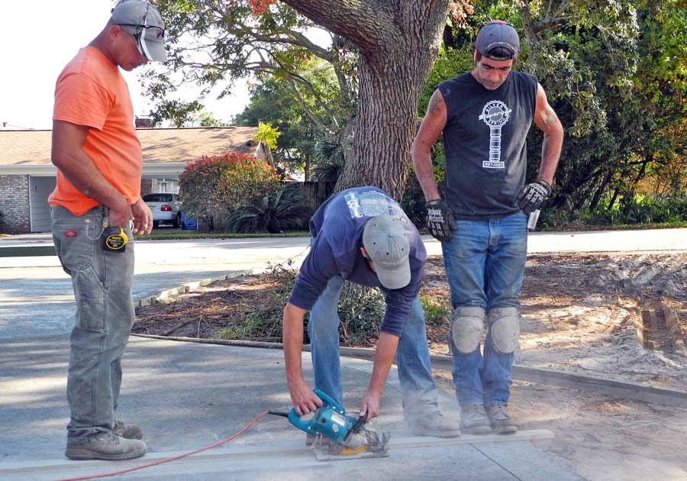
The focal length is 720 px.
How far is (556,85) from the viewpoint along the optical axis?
15.9 m

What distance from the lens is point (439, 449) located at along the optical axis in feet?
13.0

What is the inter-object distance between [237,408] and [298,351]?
1356 mm

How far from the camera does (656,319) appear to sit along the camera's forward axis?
7953mm

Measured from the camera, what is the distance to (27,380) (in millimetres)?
5406

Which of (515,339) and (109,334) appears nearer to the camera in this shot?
(109,334)

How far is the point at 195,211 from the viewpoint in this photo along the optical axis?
85.1 ft

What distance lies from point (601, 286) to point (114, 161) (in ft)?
25.7

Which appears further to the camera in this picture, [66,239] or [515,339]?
[515,339]

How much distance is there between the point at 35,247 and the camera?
4320mm

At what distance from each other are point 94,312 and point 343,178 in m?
4.00

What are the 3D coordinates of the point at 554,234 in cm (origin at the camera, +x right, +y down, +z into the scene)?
(609, -19, 2078)

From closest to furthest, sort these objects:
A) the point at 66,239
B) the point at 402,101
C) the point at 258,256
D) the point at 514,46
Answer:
the point at 66,239, the point at 514,46, the point at 402,101, the point at 258,256

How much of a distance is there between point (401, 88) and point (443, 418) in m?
3.58

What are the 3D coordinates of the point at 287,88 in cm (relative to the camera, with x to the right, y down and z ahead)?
(-281, -758, 3606)

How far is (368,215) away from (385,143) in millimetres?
3537

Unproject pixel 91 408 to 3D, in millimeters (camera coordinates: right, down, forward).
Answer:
(-1257, 839, 3590)

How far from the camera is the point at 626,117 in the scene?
2298 centimetres

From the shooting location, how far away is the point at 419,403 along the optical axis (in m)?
4.19

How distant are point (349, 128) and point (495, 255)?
61.5ft

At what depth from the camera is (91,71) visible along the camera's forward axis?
343cm

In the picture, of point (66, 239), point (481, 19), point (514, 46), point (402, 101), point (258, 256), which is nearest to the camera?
point (66, 239)
